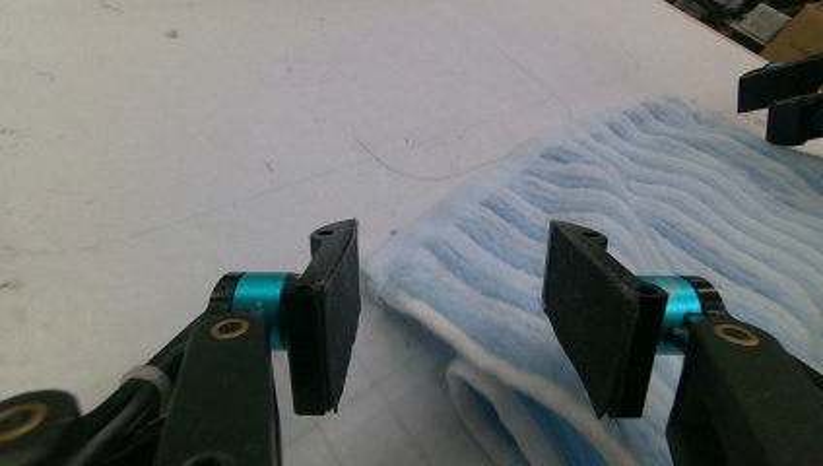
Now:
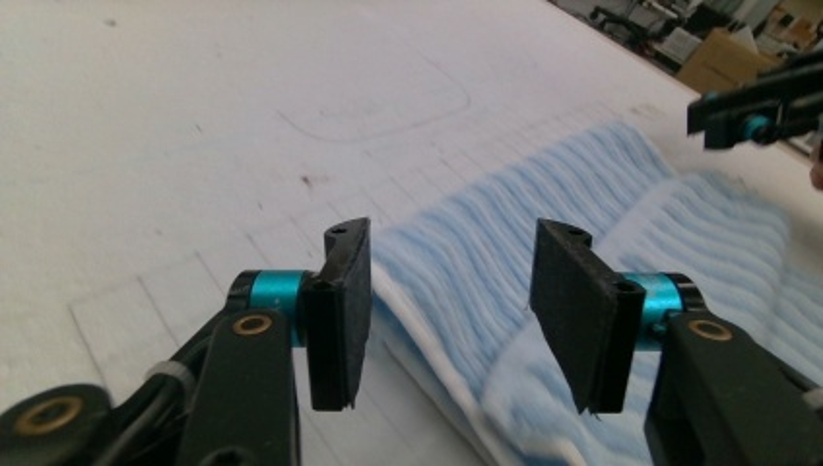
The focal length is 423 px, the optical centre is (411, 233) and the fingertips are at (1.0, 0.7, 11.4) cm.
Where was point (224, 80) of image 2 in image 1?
[296, 102]
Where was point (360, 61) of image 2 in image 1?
[445, 71]
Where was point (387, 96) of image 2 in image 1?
[478, 115]
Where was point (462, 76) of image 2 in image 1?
[559, 85]
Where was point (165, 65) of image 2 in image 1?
[231, 84]
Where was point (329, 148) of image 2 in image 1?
[418, 189]
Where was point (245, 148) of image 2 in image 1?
[323, 193]
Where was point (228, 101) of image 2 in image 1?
[301, 130]
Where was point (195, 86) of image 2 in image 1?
[264, 111]
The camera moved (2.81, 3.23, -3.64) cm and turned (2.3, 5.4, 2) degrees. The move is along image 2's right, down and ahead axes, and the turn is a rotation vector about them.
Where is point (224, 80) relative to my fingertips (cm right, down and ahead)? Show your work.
Same point in image 1: (296, 102)
Lens distortion: small
Corrected for the turn = (296, 102) rotated by (-2.3, -5.4, -2) degrees = (249, 121)
Shift in y = 121 - 80 = 41 px
Pixels from centre = 121 - 233 = -112 px
Depth = (focal length × move down - pixels from centre × move ahead) / shift = (423 × 3.23 - (-112) × (-3.64)) / 41 = (1366.29 - 407.68) / 41 = 958.61 / 41 = 23.4 cm
Right of the camera = (x - centre x) × depth / focal length = (224 - 411) × 23.4 / 423 = -10.3 cm
Down from the camera = (y - centre y) × depth / focal length = (80 - 233) × 23.4 / 423 = -8.5 cm
Offset = (right, down, depth) - fingertips = (-10.3, -8.5, 23.4) - (1.0, 0.7, 11.4) = (-11.3, -9.2, 12.0) cm
Would closing now pinch that exact spot? no
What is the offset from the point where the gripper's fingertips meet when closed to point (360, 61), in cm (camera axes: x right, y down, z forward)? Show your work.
Same point in image 1: (445, 71)
Lens distortion: small
Corrected for the turn = (445, 71) rotated by (-2.3, -5.4, -2) degrees = (400, 90)
Shift in x = 400 - 360 = 40 px
Pixels from centre = 400 - 411 = -11 px
Depth = (focal length × move right - pixels from centre × move ahead) / shift = (423 × 2.81 - (-11) × (-3.64)) / 40 = (1188.63 - 40.04) / 40 = 1148.59 / 40 = 28.7 cm
Right of the camera = (x - centre x) × depth / focal length = (360 - 411) × 28.7 / 423 = -3.5 cm
Down from the camera = (y - centre y) × depth / focal length = (61 - 233) × 28.7 / 423 = -11.7 cm
Offset = (right, down, depth) - fingertips = (-3.5, -11.7, 28.7) - (1.0, 0.7, 11.4) = (-4.5, -12.4, 17.3) cm
Would closing now pinch that exact spot? no
